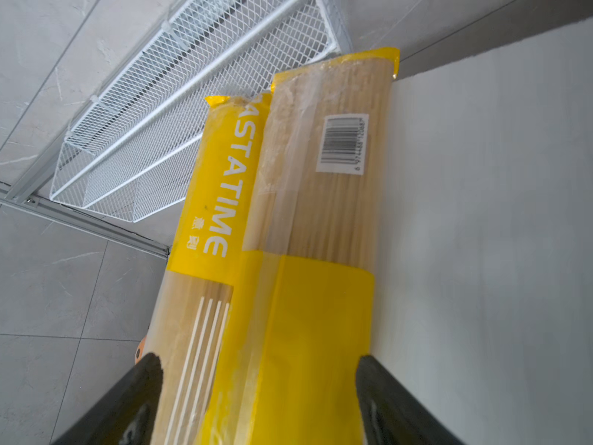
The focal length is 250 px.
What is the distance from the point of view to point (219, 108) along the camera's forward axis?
0.657 feet

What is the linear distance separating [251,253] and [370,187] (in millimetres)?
71

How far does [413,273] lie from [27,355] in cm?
81.0

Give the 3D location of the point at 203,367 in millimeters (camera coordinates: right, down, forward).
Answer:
(-56, 80, 140)

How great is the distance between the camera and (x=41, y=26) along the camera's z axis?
0.25 meters

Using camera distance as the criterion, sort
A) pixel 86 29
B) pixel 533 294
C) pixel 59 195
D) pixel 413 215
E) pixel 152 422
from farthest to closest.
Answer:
pixel 59 195
pixel 86 29
pixel 413 215
pixel 533 294
pixel 152 422

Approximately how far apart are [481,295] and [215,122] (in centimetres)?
19.5

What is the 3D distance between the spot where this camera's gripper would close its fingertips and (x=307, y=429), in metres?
0.04

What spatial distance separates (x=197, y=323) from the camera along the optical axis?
0.15 m

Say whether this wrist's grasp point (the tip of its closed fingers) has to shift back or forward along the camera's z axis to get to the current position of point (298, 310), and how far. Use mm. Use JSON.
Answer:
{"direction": "forward", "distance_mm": 24}

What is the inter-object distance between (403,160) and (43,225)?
82.6 centimetres

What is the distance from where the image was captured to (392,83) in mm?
179

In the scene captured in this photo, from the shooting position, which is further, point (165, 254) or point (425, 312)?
point (165, 254)

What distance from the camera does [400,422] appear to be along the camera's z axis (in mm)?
72

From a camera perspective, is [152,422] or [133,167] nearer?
[152,422]

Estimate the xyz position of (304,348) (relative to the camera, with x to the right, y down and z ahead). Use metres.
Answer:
(0.002, 0.052, 0.111)

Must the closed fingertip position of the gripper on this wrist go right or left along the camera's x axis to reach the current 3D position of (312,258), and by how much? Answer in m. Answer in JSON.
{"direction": "right", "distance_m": 0.022}

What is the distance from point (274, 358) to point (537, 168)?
138 millimetres

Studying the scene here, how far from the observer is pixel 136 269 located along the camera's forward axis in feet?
2.49

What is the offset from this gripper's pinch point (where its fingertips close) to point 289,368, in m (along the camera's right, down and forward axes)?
(0.012, 0.009, 0.016)

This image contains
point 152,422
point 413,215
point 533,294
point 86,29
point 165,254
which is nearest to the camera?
point 152,422

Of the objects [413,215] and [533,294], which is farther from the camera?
[413,215]

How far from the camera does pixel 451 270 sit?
126 mm

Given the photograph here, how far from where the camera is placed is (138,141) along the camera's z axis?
31.2 centimetres

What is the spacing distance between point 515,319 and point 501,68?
11.8cm

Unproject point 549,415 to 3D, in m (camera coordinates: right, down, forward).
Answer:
(0.085, 0.062, 0.099)

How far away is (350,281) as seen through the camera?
0.12m
